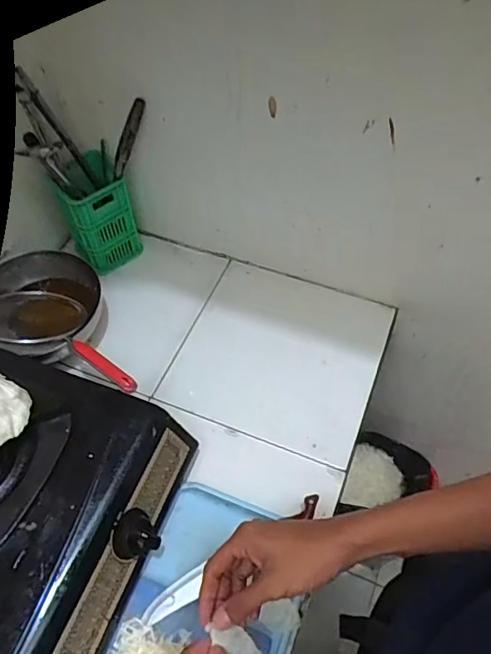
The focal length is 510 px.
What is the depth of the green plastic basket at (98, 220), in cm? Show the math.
Opposite edges: (85, 152), (125, 264)
Physical size ~ 19.2 cm
Apparent size = sqrt((125 - 85)**2 + (264 - 152)**2) = 119 px
Distance from the camera = focal length * physical size / apparent size = 510 * 19.2 / 119 = 82.3 cm
